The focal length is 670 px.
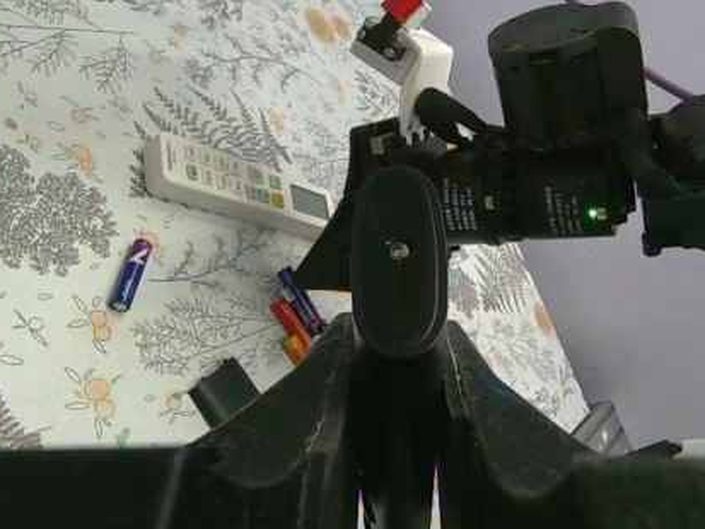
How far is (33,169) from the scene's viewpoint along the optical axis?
0.351m

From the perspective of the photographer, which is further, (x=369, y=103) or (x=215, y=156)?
(x=369, y=103)

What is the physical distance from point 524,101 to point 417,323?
9.60 inches

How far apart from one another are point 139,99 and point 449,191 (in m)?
0.207

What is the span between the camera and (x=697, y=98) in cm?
34.0

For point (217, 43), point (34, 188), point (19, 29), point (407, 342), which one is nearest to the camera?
point (407, 342)

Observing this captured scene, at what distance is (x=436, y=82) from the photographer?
37.0 cm

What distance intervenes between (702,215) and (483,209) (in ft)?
0.357

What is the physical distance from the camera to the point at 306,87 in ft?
1.900

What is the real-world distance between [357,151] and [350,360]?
27.0 centimetres

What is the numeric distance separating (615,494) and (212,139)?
455 mm

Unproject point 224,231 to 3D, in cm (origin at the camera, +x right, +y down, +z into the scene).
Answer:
(-8.1, -2.1, 43.7)

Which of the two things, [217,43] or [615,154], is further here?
[217,43]

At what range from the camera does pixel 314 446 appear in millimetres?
80

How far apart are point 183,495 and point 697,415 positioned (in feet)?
2.789

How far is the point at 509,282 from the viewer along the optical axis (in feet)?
2.441

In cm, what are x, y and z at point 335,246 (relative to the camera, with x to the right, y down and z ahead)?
(-1.0, -1.1, 41.9)

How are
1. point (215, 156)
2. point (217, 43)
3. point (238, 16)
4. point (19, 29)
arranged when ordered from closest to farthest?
point (19, 29) → point (215, 156) → point (217, 43) → point (238, 16)

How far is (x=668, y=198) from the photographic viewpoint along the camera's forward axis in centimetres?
30.4

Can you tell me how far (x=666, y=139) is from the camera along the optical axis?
0.329 meters

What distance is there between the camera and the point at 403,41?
0.358m

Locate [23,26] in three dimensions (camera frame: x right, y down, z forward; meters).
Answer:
(-0.182, -0.132, 0.381)

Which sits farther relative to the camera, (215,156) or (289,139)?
(289,139)
